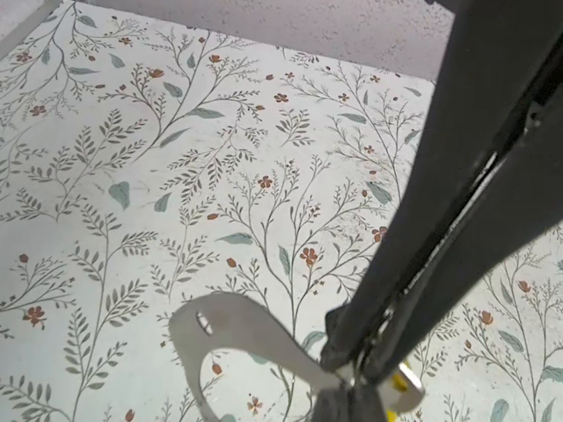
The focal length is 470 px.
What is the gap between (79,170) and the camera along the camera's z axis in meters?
0.48

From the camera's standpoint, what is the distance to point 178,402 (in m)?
0.36

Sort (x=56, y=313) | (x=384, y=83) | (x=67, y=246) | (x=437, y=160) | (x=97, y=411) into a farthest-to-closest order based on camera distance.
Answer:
(x=384, y=83) > (x=67, y=246) > (x=56, y=313) > (x=97, y=411) > (x=437, y=160)

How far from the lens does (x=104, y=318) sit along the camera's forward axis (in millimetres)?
396

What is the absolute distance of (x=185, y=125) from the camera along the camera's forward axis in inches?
20.66

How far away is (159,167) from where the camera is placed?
487 millimetres

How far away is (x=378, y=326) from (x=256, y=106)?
0.47 m

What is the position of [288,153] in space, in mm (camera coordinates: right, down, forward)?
(9, -61, 512)

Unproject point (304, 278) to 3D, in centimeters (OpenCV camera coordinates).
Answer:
(2.2, 5.3, 42.5)

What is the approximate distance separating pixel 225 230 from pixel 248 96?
18.2 centimetres

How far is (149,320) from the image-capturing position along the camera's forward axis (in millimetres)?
396

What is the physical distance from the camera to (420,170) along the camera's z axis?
0.296 ft

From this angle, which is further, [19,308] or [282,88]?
[282,88]

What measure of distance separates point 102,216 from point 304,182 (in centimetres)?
18.8

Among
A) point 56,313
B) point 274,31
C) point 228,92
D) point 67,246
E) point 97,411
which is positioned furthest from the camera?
point 274,31

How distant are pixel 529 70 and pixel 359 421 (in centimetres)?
6.5

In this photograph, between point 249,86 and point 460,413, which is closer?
point 460,413

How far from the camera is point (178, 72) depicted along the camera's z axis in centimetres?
57.5

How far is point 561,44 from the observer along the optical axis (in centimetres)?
7.5

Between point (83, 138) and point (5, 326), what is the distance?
0.19 meters

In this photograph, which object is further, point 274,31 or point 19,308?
point 274,31

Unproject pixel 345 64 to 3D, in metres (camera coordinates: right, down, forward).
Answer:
(0.087, -0.188, 0.613)

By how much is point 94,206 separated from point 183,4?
0.37m
